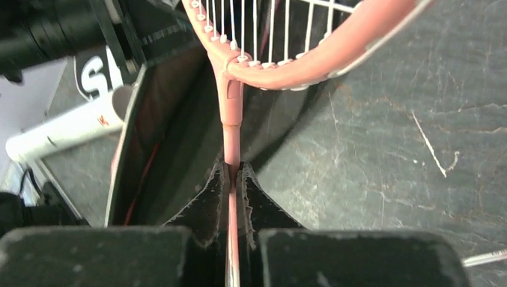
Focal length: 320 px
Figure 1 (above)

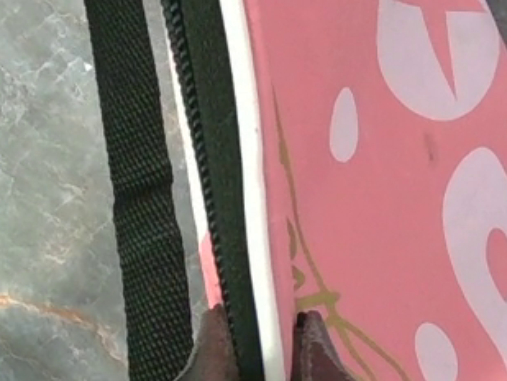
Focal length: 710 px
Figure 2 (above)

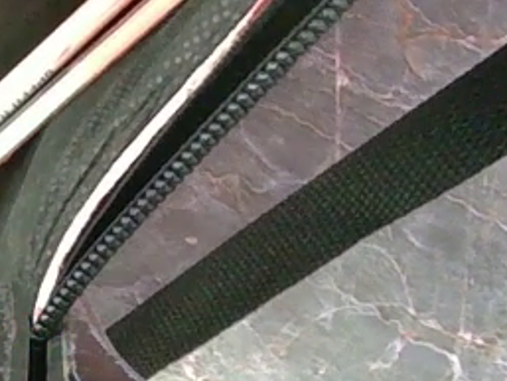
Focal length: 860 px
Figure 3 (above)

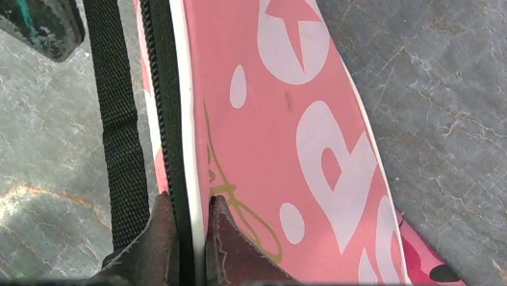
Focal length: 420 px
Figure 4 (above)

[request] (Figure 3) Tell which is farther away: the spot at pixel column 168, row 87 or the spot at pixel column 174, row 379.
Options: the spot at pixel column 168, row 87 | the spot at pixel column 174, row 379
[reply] the spot at pixel column 174, row 379
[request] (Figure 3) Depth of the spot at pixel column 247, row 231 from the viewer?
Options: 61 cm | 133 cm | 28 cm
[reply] 28 cm
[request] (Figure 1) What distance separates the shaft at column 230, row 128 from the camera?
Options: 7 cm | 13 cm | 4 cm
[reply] 13 cm
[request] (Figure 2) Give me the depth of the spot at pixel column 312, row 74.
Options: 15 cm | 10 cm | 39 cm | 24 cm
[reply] 15 cm
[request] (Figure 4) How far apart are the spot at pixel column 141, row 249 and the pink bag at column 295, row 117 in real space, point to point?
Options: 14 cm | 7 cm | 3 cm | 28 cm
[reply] 14 cm
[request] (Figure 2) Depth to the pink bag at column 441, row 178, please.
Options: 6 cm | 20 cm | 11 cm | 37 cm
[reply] 20 cm
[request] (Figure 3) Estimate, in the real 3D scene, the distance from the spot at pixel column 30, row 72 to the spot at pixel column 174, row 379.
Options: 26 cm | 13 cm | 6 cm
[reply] 13 cm
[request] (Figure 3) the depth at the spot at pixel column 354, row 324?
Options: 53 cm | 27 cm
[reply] 27 cm
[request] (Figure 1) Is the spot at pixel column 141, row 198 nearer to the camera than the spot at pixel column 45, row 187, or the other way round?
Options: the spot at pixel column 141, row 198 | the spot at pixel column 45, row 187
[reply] the spot at pixel column 141, row 198
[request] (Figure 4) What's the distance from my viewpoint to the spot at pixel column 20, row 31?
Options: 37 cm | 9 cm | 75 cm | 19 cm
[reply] 9 cm
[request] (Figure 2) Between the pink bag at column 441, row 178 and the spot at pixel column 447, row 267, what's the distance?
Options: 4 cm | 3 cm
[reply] 3 cm
